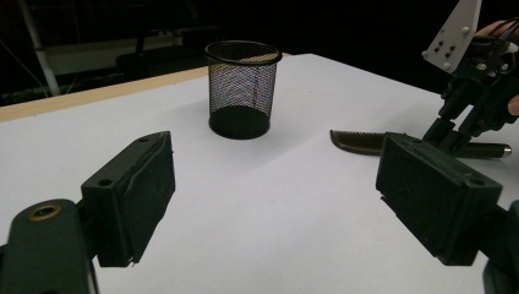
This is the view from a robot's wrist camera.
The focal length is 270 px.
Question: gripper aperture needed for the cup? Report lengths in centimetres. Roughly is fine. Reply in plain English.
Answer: The estimated width of the cup is 8 centimeters.

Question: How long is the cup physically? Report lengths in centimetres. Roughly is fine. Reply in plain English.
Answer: Measured along its longest side, the cup is about 13 centimeters.

